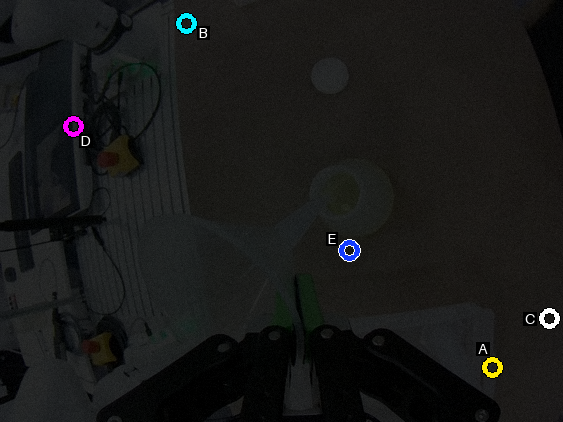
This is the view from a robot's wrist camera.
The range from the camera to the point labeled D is 72.2cm.
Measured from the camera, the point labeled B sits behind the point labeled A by 20.3cm.
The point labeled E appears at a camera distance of 42.7cm.
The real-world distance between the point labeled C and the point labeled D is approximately 112.3cm.
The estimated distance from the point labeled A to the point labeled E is 25.4cm.
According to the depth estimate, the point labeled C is 33.4cm from the camera.
